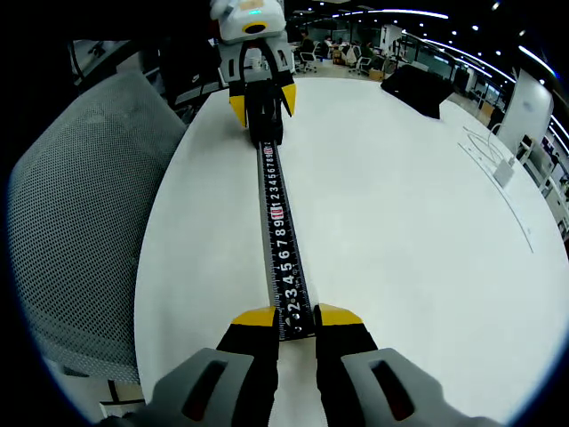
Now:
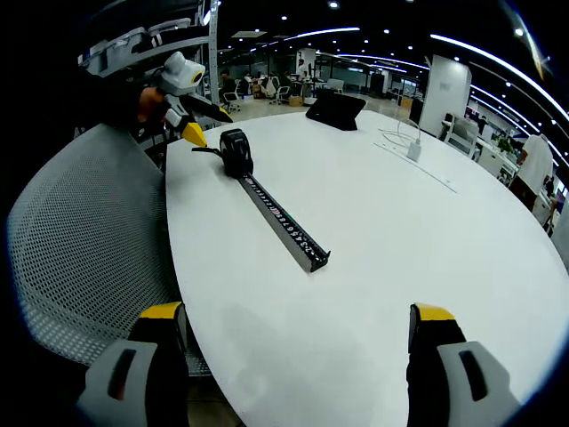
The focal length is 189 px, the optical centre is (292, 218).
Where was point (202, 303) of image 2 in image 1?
[149, 317]
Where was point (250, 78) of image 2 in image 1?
[330, 43]
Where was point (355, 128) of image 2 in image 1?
[437, 116]
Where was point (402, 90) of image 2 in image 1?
[485, 94]
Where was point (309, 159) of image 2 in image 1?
[371, 140]
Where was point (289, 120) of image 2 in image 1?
[360, 86]
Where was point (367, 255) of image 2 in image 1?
[392, 342]
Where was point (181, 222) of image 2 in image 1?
[169, 199]
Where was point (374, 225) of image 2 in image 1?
[429, 286]
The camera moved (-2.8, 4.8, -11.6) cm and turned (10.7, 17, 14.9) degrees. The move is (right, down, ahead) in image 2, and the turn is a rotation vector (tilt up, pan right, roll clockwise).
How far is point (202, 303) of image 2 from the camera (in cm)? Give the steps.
In image 1: (149, 317)
Lens distortion: too large to triangulate
Depth ≈ 17.3 cm
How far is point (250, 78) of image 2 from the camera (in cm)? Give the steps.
In image 1: (330, 43)
Lens distortion: too large to triangulate
Depth ≈ 436.3 cm
